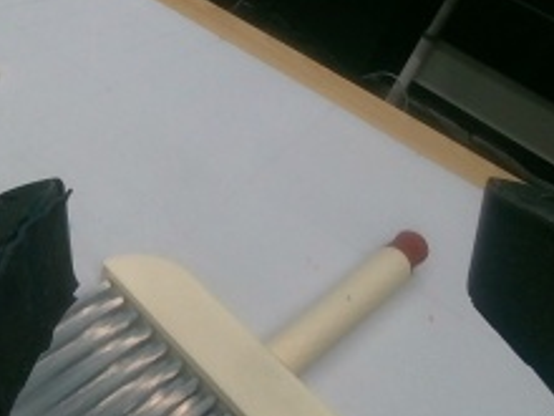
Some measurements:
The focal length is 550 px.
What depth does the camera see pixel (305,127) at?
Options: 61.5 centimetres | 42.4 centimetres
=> 42.4 centimetres
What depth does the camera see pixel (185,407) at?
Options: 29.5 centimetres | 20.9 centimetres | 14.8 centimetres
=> 20.9 centimetres
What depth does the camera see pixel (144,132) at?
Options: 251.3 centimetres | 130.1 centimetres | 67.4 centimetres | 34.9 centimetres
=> 34.9 centimetres
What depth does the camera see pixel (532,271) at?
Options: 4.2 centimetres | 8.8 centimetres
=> 8.8 centimetres
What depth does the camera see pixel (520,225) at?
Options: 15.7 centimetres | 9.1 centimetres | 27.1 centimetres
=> 9.1 centimetres
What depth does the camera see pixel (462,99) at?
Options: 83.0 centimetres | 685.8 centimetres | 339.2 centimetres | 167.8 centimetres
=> 167.8 centimetres
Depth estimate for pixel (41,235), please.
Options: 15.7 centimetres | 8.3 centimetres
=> 8.3 centimetres
